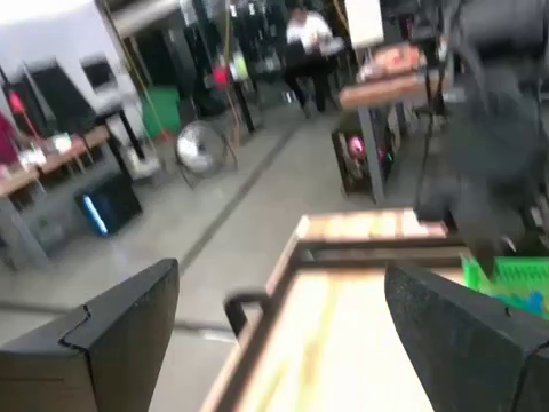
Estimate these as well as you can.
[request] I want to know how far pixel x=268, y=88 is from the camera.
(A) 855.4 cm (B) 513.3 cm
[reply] B
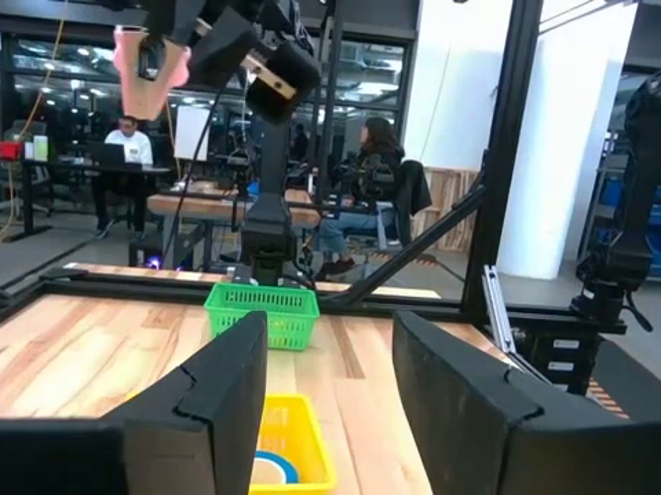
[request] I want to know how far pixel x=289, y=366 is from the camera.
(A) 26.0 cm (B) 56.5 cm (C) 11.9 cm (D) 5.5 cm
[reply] B
